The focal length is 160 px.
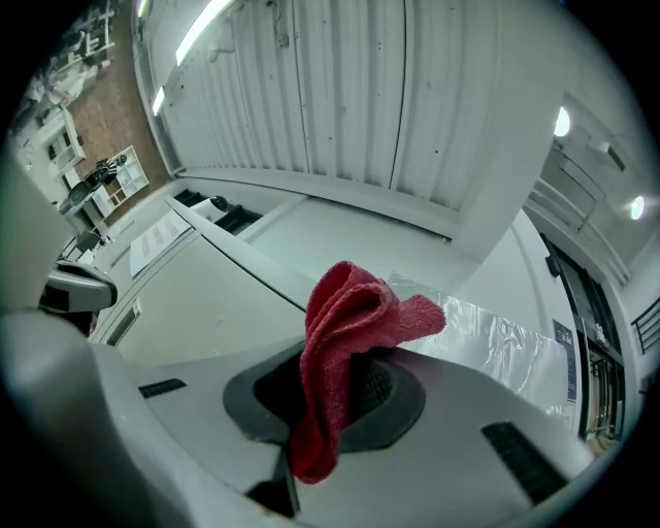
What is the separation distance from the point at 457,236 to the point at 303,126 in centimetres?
133.3

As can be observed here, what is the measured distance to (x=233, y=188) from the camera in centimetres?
167.7

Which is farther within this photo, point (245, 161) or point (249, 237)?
point (245, 161)

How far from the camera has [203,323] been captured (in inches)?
4.87

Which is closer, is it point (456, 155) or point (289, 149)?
point (456, 155)

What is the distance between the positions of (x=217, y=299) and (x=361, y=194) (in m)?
1.03

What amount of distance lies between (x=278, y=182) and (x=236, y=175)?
0.82 metres

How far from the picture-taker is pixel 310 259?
0.80 meters

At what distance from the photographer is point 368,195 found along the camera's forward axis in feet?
3.19

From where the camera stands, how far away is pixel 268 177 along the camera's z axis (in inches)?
53.97

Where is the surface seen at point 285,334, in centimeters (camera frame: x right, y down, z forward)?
(-3.7, 6.2, 11.9)

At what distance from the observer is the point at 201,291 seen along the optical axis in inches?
5.82

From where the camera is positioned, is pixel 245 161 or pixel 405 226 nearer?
pixel 405 226

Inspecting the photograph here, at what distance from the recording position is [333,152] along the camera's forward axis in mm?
1044

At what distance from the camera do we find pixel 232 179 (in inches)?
62.35

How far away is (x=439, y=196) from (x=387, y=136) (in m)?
0.51

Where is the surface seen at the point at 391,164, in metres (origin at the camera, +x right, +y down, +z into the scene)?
(0.409, -0.634, 0.893)

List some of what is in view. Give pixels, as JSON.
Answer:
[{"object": "cloth", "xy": [347, 330]}]
